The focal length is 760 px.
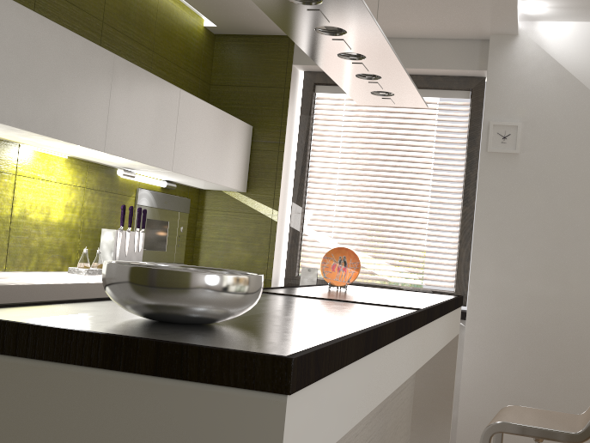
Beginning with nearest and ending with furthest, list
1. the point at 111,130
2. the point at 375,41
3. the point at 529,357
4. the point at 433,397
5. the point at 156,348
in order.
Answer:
the point at 156,348
the point at 375,41
the point at 111,130
the point at 433,397
the point at 529,357

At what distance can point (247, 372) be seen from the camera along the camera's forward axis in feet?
3.67

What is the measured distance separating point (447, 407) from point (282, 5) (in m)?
2.44

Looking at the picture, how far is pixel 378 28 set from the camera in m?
2.31

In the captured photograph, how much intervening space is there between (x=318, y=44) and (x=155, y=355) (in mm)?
1636

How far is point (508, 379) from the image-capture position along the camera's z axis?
14.1ft

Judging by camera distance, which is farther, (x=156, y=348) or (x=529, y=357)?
(x=529, y=357)

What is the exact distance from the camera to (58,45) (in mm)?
2971

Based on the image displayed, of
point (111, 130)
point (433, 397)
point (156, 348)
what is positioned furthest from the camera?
point (433, 397)

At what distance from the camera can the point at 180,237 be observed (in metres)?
4.82

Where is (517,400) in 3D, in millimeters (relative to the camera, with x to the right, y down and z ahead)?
(1268, 1022, 4279)

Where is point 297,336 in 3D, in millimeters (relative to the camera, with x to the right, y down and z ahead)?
(5, 214, 1412)

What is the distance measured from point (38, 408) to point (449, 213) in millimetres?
3814

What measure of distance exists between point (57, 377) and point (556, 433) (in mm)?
1987

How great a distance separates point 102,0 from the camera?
3822 mm

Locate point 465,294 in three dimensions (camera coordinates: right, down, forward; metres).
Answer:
(1.06, 0.45, 4.66)

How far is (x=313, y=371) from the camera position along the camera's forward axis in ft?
3.95

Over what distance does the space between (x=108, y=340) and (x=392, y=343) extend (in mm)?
935

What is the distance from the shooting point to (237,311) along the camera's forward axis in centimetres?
145

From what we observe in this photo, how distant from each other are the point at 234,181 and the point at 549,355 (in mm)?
2133

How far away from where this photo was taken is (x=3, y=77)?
8.83 ft

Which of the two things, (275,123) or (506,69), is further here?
(275,123)
